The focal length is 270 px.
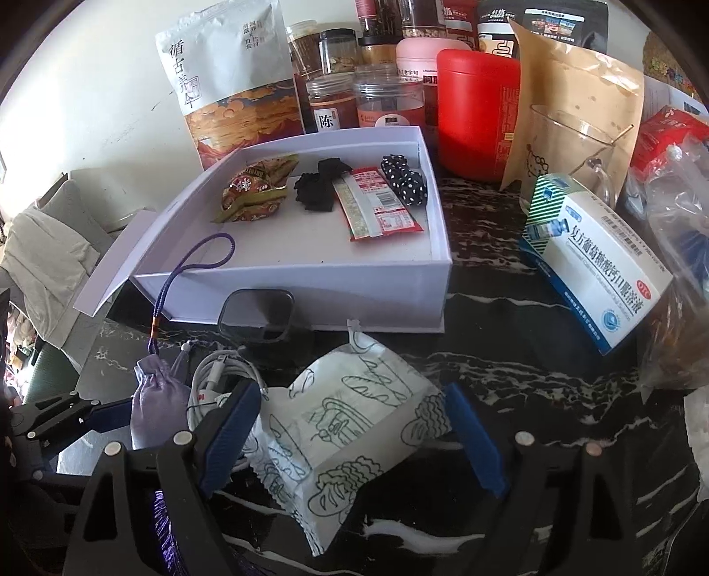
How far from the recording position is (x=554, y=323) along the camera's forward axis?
0.15 metres

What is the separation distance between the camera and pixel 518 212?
227 millimetres

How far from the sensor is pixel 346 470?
0.09 metres

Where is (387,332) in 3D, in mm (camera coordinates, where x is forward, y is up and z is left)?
(171, -17, -22)

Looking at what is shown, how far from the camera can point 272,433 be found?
0.319 ft

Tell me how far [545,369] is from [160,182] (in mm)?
886

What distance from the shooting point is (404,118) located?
9.86 inches

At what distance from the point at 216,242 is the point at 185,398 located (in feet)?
0.60

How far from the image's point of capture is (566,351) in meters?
0.14

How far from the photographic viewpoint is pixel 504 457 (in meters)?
0.06

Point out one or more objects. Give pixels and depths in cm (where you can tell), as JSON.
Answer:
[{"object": "red canister", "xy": [474, 115], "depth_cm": 20.4}, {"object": "medicine box", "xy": [598, 257]}, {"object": "white snack packet", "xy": [345, 426], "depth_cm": 9.5}, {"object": "black bow", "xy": [319, 185], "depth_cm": 25.8}, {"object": "dark square cup", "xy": [257, 319], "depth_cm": 13.5}, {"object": "red sachet", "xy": [376, 204], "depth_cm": 23.2}]

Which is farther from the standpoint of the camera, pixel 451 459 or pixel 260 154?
pixel 260 154

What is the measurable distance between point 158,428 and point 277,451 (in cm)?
8.2

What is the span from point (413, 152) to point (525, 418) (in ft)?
0.93

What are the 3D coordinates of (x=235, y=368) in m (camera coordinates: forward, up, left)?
(0.152, -0.038, 0.071)

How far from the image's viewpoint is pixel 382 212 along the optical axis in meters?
0.22

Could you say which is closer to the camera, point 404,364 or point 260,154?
point 404,364

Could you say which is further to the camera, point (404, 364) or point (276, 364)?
point (276, 364)
